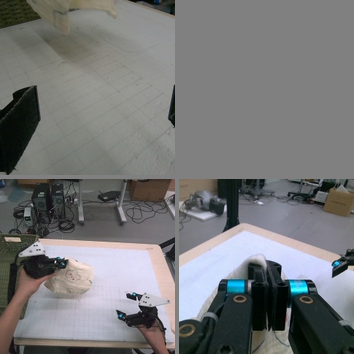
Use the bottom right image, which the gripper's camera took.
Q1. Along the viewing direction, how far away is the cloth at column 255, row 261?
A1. 4.3 inches.

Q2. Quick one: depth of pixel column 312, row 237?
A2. 83.0 inches.

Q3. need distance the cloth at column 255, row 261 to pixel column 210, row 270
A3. 13.9 inches.

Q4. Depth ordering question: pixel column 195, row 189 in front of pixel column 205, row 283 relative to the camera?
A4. Nope.

